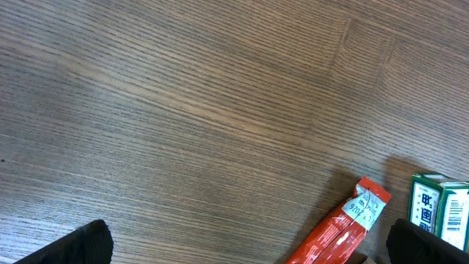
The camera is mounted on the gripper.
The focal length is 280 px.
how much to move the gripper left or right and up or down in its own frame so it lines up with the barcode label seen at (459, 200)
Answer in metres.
right: 0.140 m, down: 0.048 m
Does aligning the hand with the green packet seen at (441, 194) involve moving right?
yes
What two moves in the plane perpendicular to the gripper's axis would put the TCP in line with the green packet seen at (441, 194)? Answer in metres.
right: 0.128 m, down: 0.045 m
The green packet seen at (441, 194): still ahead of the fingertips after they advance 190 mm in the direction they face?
no
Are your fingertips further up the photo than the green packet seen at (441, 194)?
no
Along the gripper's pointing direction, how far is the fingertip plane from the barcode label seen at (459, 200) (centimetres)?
7.7 cm
